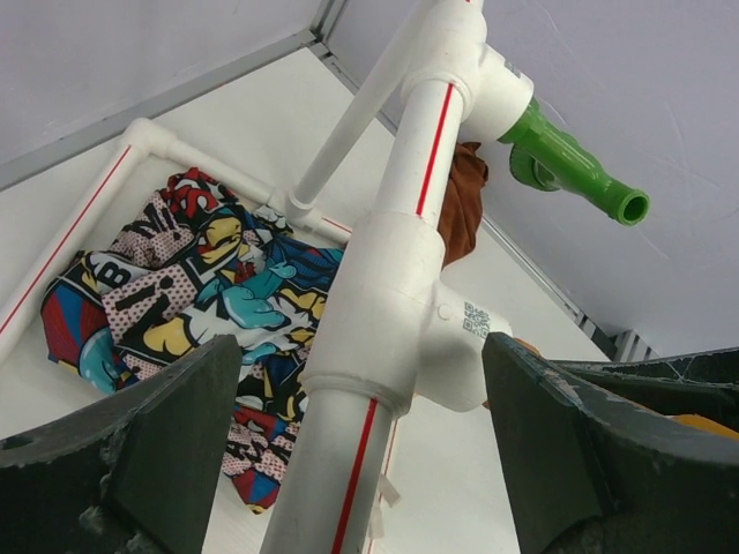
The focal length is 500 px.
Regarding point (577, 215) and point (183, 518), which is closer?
point (183, 518)

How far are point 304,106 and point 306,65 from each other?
82 millimetres

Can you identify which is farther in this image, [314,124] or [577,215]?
[577,215]

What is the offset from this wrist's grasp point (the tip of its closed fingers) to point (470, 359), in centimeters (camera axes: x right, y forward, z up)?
(3.3, 0.2, -0.6)

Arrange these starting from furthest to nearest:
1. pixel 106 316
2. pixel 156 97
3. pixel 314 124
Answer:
pixel 314 124 > pixel 156 97 > pixel 106 316

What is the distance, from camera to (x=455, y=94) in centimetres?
20.6

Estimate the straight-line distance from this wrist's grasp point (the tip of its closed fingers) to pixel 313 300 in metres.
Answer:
0.364

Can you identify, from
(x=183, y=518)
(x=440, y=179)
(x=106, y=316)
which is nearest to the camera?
(x=183, y=518)

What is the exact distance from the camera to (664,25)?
0.575 metres

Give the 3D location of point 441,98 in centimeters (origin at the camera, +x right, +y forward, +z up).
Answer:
(2.9, 20.0, 7.1)

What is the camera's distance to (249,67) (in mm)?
688

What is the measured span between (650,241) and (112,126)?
0.731 metres

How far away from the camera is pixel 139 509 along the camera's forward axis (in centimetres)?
8.3

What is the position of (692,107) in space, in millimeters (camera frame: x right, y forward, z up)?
(393, 606, 206)

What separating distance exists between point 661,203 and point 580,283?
19.2 centimetres

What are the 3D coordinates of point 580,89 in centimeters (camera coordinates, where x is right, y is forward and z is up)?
(28.0, 66.4, 25.0)

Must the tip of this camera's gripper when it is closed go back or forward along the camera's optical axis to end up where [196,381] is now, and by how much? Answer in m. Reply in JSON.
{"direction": "back", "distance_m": 0.038}

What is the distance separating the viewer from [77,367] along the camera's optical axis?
417mm

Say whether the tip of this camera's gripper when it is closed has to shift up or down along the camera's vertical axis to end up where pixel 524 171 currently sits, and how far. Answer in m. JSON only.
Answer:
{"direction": "up", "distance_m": 0.083}

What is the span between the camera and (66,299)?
0.419 metres

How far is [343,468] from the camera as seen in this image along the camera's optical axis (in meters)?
0.122

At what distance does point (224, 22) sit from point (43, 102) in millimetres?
239

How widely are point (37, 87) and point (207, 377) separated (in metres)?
0.471

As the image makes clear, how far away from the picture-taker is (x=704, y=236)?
683 millimetres

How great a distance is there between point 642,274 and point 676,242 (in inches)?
2.90

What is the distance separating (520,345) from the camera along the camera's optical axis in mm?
127
